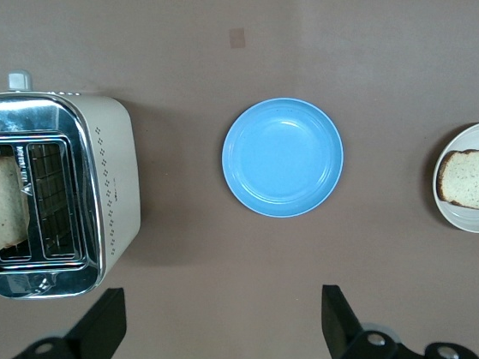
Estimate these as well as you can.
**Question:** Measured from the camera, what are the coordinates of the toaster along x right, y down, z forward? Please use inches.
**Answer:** (-7.8, -1.2, 14.5)

